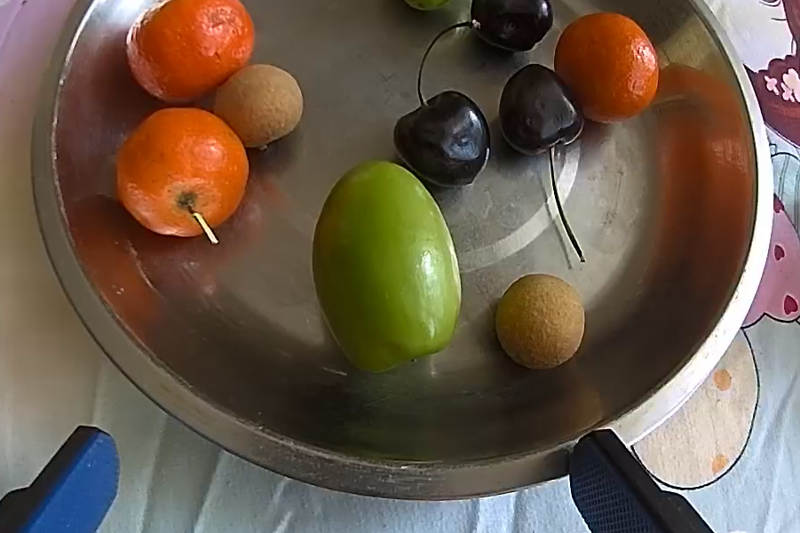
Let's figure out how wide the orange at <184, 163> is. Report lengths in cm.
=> approx. 3.6 centimeters
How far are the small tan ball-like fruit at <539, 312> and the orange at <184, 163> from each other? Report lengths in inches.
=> approx. 3.9 inches
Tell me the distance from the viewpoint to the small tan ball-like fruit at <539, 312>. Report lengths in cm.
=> approx. 13.3 centimeters
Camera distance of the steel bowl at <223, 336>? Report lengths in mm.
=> approx. 148 millimeters
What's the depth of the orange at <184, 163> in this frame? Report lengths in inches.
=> approx. 5.4 inches
